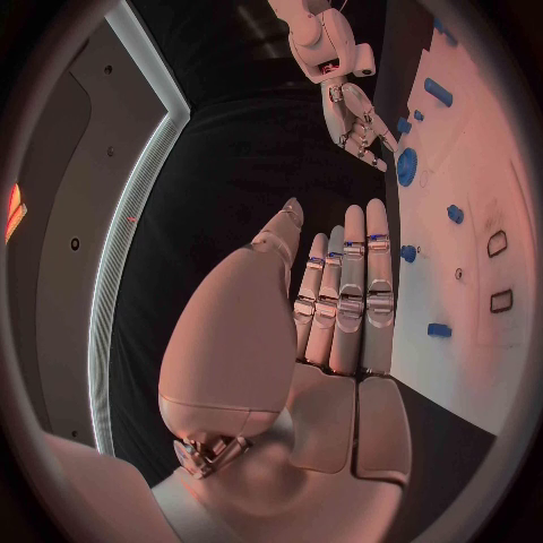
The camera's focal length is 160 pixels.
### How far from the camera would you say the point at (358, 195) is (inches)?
It's 21.6 inches away.

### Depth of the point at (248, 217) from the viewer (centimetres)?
Depth: 65.6 centimetres.

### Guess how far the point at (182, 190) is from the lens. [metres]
Its depth is about 0.819 metres.

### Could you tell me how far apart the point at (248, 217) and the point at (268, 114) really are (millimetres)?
It's about 589 millimetres.

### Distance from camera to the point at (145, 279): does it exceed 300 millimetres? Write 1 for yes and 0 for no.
1

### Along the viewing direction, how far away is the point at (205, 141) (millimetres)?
Close to 861 millimetres.

